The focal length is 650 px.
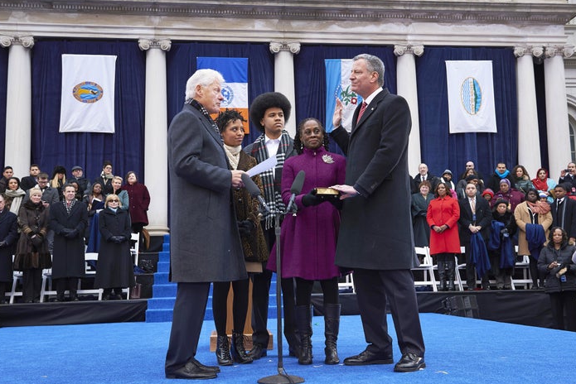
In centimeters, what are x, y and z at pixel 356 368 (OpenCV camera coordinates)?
(48, 122, 453)

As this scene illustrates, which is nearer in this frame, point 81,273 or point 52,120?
point 81,273

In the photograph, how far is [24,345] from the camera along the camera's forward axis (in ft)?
23.5

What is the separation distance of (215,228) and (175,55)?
14.5 metres

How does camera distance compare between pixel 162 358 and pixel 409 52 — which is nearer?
pixel 162 358

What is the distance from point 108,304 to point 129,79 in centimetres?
849

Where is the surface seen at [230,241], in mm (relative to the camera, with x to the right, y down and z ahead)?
(-400, 345, 4578)

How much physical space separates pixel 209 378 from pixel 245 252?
128 centimetres

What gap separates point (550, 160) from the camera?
1912 cm

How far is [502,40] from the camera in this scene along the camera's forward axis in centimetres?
1904

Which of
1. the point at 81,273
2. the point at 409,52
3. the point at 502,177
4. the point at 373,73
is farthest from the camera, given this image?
the point at 409,52

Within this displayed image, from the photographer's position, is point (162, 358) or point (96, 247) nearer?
point (162, 358)

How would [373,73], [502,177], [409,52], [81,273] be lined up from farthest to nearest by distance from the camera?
[409,52]
[502,177]
[81,273]
[373,73]

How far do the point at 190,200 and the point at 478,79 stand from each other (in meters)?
15.9

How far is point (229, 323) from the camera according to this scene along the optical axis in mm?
6291

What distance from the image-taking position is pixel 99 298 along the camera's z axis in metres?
11.6

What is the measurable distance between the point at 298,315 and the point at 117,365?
1448mm

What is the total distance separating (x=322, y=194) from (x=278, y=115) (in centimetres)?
146

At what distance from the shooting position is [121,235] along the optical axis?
11344mm

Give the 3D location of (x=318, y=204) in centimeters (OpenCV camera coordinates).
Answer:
(24, 10, 507)

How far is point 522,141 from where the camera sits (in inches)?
740

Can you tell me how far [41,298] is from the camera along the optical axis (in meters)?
11.6

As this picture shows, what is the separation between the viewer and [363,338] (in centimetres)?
689
